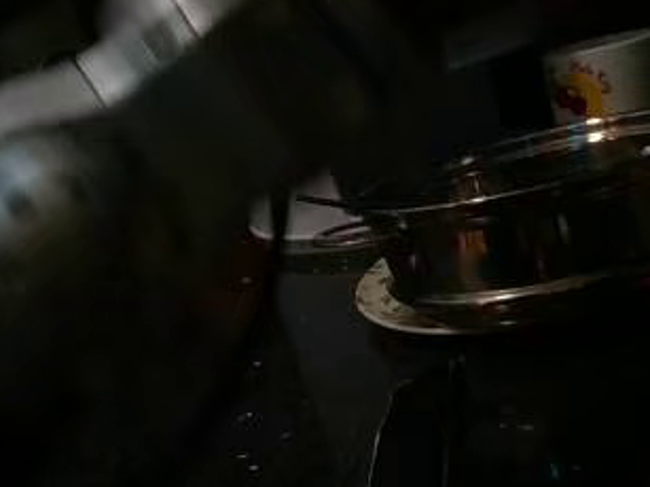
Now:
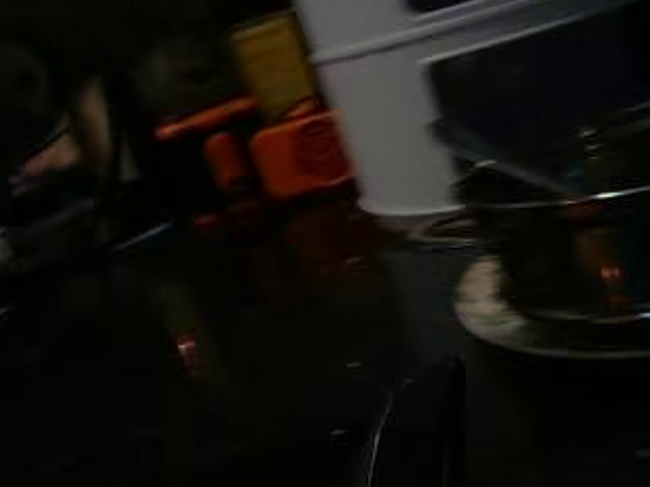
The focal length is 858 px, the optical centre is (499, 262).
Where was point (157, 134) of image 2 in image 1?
hidden
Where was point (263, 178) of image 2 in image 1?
hidden
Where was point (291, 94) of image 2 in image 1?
hidden
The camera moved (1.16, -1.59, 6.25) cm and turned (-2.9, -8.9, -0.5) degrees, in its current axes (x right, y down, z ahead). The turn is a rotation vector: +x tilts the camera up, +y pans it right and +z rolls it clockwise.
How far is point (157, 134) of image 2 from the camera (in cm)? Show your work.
Match in image 1: hidden, so can't triangulate
Depth by eye ≈ 71.4 cm
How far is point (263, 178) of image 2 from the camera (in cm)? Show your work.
Match in image 1: hidden, so can't triangulate
Depth by eye ≈ 68.4 cm
